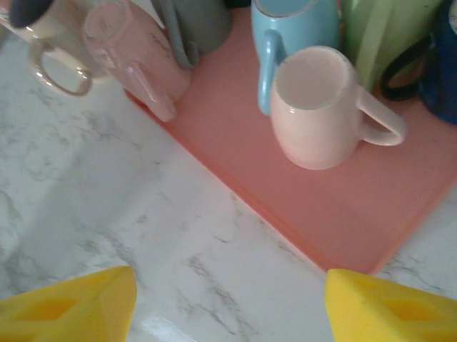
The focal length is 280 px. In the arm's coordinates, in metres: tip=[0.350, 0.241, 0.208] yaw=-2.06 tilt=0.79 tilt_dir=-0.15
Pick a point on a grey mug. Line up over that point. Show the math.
Grey mug: pixel (197, 24)
Going straight down, the gripper lands at: (294, 267)
Gap right in the image ~ -0.085 m
Gap up in the image ~ 0.263 m
Image right, in the arm's axes = (cos(yaw), sin(yaw)) = (cos(-2.06), sin(-2.06)) = (-0.470, -0.883)
Image up, in the arm's axes = (-sin(yaw), cos(yaw)) = (0.883, -0.470)
Move = gap right * image right + gap up * image up = -0.085 * (-0.470, -0.883) + 0.263 * (0.883, -0.470) = (0.272, -0.049) m
Goal = tip + move = (0.350, 0.241) + (0.272, -0.049) = (0.622, 0.192) m
Length of the move = sqrt(0.272**2 + (-0.049)**2) = 0.276 m
Lined up already (within 0.02 m)? 0.276 >= 0.02, so no
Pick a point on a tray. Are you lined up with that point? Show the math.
Tray: pixel (350, 214)
Going straight down, the gripper lands at: (294, 267)
Gap right in the image ~ 0.055 m
Gap up in the image ~ 0.048 m
Image right, in the arm's axes = (cos(yaw), sin(yaw)) = (cos(-2.06), sin(-2.06)) = (-0.470, -0.883)
Image up, in the arm's axes = (-sin(yaw), cos(yaw)) = (0.883, -0.470)
Move = gap right * image right + gap up * image up = 0.055 * (-0.470, -0.883) + 0.048 * (0.883, -0.470) = (0.017, -0.071) m
Goal = tip + move = (0.350, 0.241) + (0.017, -0.071) = (0.367, 0.170) m
Length of the move = sqrt(0.017**2 + (-0.071)**2) = 0.073 m
Lined up (within 0.02 m)? 0.073 >= 0.02, so no
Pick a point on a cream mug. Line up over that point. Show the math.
Cream mug: pixel (319, 97)
Going straight down, the gripper lands at: (294, 267)
Gap right in the image ~ 0.036 m
Gap up in the image ~ 0.115 m
Image right, in the arm's axes = (cos(yaw), sin(yaw)) = (cos(-2.06), sin(-2.06)) = (-0.470, -0.883)
Image up, in the arm's axes = (-sin(yaw), cos(yaw)) = (0.883, -0.470)
Move = gap right * image right + gap up * image up = 0.036 * (-0.470, -0.883) + 0.115 * (0.883, -0.470) = (0.085, -0.086) m
Goal = tip + move = (0.350, 0.241) + (0.085, -0.086) = (0.435, 0.155) m
Length of the move = sqrt(0.085**2 + (-0.086)**2) = 0.121 m
Lined up already (within 0.02 m)? 0.121 >= 0.02, so no
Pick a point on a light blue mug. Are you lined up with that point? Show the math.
Light blue mug: pixel (288, 26)
Going straight down, the gripper lands at: (294, 267)
Gap right in the image ~ 0.019 m (measured in the arm's xy plane; from this camera angle, the point appears left of the landing spot)
Gap up in the image ~ 0.183 m
Image right, in the arm's axes = (cos(yaw), sin(yaw)) = (cos(-2.06), sin(-2.06)) = (-0.470, -0.883)
Image up, in the arm's axes = (-sin(yaw), cos(yaw)) = (0.883, -0.470)
Move = gap right * image right + gap up * image up = 0.019 * (-0.470, -0.883) + 0.183 * (0.883, -0.470) = (0.153, -0.103) m
Goal = tip + move = (0.350, 0.241) + (0.153, -0.103) = (0.503, 0.138) m
Length of the move = sqrt(0.153**2 + (-0.103)**2) = 0.184 m
Lined up (within 0.02 m)? 0.184 >= 0.02, so no
